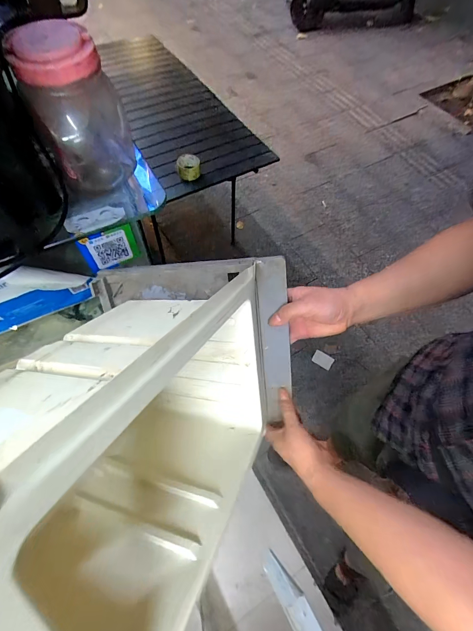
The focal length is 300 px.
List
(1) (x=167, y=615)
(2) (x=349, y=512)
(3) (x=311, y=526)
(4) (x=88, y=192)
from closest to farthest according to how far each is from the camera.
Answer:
(1) (x=167, y=615), (2) (x=349, y=512), (4) (x=88, y=192), (3) (x=311, y=526)

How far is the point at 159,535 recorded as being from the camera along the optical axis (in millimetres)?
348

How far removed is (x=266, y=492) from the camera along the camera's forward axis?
3.833 feet

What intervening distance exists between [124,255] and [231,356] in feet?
1.090

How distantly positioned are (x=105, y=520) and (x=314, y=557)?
1064 mm

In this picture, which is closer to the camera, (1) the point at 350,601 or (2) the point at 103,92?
(2) the point at 103,92

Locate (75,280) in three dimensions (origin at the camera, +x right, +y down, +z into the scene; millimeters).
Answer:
(-302, -66, 566)

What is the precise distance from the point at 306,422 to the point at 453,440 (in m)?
1.135

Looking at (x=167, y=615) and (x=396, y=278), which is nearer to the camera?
(x=167, y=615)

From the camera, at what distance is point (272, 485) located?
47.67 inches

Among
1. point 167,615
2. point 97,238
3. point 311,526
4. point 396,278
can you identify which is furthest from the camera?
point 311,526

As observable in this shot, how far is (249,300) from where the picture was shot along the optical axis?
0.405m

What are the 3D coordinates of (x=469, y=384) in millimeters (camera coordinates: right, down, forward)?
(255, 76, 328)

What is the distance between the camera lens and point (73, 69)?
368 mm

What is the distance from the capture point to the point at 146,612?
297 mm

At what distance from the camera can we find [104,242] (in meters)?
0.574

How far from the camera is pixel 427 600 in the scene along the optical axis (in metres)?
0.285

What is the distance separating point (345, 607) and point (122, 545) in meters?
1.101

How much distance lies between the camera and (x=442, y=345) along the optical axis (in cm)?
54.3

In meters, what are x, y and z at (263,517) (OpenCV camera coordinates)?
(0.098, 0.736, 1.097)

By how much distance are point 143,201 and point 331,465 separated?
528mm

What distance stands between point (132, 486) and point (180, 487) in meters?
0.069

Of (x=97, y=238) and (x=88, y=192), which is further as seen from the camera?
(x=97, y=238)
